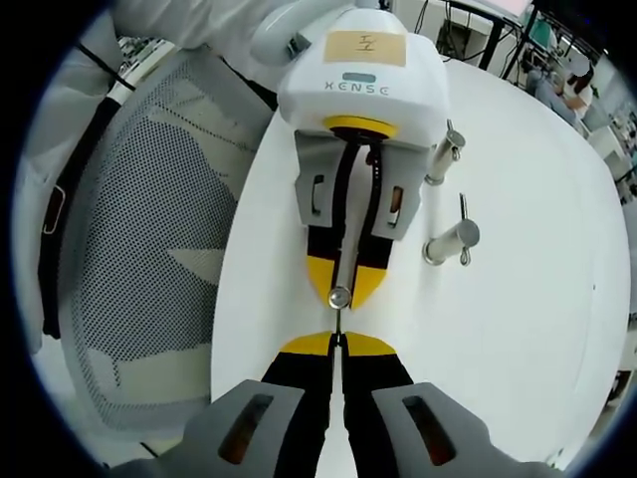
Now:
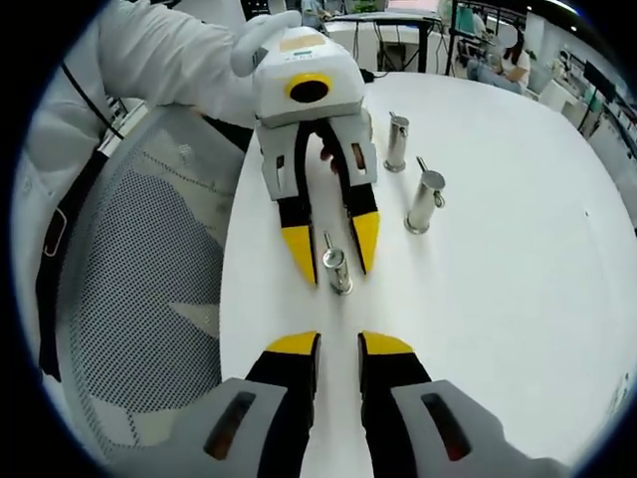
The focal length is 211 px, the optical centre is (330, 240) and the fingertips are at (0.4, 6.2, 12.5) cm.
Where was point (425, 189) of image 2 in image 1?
[456, 237]
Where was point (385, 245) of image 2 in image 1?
[396, 270]
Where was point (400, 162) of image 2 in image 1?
[439, 177]
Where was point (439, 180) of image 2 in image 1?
[474, 234]
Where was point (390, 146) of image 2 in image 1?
[436, 157]
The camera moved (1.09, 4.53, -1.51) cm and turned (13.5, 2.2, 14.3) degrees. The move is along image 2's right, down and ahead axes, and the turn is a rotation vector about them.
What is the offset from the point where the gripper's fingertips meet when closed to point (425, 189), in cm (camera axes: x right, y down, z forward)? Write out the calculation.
Match in image 1: (456, 237)
Lens distortion: large, but it has little effect on this depth
With the camera's turn undone = (456, 237) rotated by (-13.5, -2.2, -14.3) degrees = (448, 256)
Disparity in y = 256 - 189 = 67 px
Pixels from centre = 256 - 240 = 16 px
Depth = (focal length × move down - pixels from centre × move ahead) / disparity = (211 × 4.53 - 16 × (-1.51)) / 67 = (955.83 - (-24.16)) / 67 = 979.99 / 67 = 14.6 cm
Right of the camera ≈ 7.2 cm
Down from the camera ≈ -3.9 cm
From the fingertips = (right, down, depth) - fingertips = (7.2, -3.9, 14.6) - (0.4, 6.2, 12.5) = (6.8, -10.1, 2.1) cm
Between the fingers? no
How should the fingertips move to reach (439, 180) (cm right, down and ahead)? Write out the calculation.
Match in image 1: (474, 234)
Lens distortion: large, but it has little effect on this depth
With the camera's turn undone = (474, 234) rotated by (-13.5, -2.2, -14.3) degrees = (463, 249)
Disparity in y = 249 - 180 = 69 px
Pixels from centre = 249 - 240 = 9 px
Depth = (focal length × move down - pixels from centre × move ahead) / disparity = (211 × 4.53 - 9 × (-1.51)) / 69 = (955.83 - (-13.59)) / 69 = 969.42 / 69 = 14.0 cm
Right of the camera ≈ 8.2 cm
Down from the camera ≈ -4.6 cm
From the fingertips = (right, down, depth) - fingertips = (8.2, -4.6, 14.0) - (0.4, 6.2, 12.5) = (7.8, -10.8, 1.5) cm
Between the fingers? no
